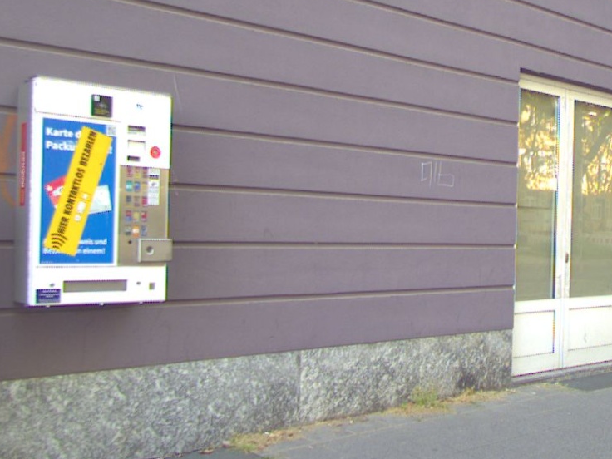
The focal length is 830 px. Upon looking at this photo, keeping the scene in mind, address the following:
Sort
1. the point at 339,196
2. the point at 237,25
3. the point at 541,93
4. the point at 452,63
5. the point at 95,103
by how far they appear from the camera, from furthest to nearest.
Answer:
the point at 541,93 > the point at 452,63 > the point at 339,196 > the point at 237,25 > the point at 95,103

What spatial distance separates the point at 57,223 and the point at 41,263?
0.20 meters

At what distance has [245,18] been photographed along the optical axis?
16.2ft

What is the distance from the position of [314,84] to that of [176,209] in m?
1.20

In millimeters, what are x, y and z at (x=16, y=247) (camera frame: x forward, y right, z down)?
(4221, -1375, 83)

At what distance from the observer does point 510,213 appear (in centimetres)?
630

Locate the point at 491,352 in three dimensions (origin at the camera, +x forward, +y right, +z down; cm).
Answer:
(623, 144, 91)

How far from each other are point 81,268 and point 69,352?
0.49m

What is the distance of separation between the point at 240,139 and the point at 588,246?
3.75 metres

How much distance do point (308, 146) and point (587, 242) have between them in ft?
10.8

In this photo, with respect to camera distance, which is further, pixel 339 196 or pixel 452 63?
pixel 452 63

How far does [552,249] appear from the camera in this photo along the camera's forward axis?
694 centimetres

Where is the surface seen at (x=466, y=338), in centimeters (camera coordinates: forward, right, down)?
(606, 120, 78)

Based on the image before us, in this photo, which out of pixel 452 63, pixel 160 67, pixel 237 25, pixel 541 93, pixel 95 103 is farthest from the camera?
pixel 541 93

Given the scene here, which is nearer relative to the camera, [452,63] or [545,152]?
[452,63]

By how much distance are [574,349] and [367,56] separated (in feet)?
10.8

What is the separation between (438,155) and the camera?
5850mm

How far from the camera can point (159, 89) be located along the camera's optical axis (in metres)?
4.59

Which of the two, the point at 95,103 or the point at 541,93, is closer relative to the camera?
the point at 95,103

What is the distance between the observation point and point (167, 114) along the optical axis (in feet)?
15.2

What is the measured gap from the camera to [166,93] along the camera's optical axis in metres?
4.65

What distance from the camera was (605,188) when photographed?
24.2 ft

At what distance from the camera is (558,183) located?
22.7 feet
